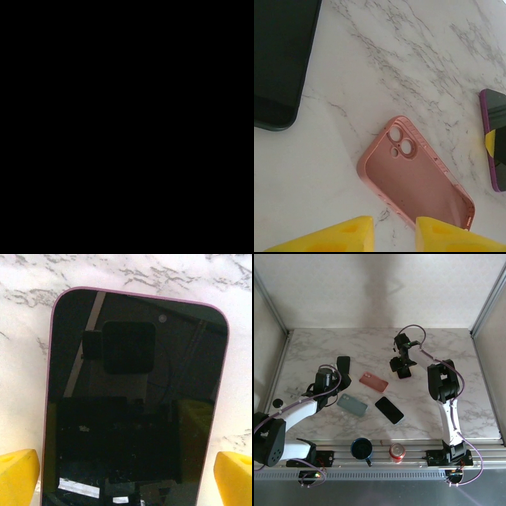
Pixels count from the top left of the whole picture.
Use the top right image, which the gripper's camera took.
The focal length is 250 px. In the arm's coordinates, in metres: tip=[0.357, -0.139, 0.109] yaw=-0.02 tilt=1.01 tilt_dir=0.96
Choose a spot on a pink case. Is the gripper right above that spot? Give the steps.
Pink case: at (416, 175)
Going straight down, the gripper lands at: (298, 223)
Gap right in the image ~ 0.110 m
Gap up in the image ~ 0.045 m
Image right, in the arm's axes = (cos(yaw), sin(yaw)) = (cos(-0.02), sin(-0.02)) = (1.000, -0.020)
Image up, in the arm's axes = (-sin(yaw), cos(yaw)) = (0.020, 1.000)
Move = gap right * image right + gap up * image up = 0.110 * (1.000, -0.020) + 0.045 * (0.020, 1.000) = (0.111, 0.043) m
Target = tip + move = (0.357, -0.139) + (0.111, 0.043) = (0.468, -0.096) m
Length of the move = sqrt(0.111**2 + 0.043**2) = 0.119 m
Lined up (within 0.02 m)? 0.119 >= 0.02, so no
